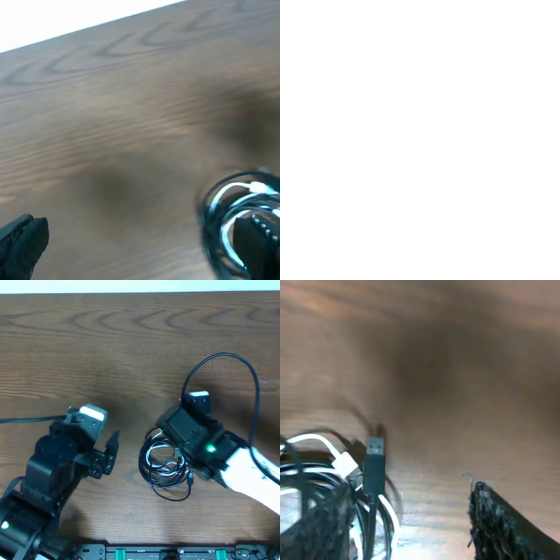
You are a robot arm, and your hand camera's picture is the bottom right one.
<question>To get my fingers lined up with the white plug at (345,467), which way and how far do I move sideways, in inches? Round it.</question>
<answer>2 in left.</answer>
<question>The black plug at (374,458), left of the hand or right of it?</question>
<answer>It's left for the black plug at (374,458).</answer>
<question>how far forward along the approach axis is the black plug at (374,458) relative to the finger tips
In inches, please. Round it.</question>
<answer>3 in along the approach axis.</answer>
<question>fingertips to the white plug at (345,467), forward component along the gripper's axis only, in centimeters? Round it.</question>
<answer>The white plug at (345,467): 8 cm.</answer>
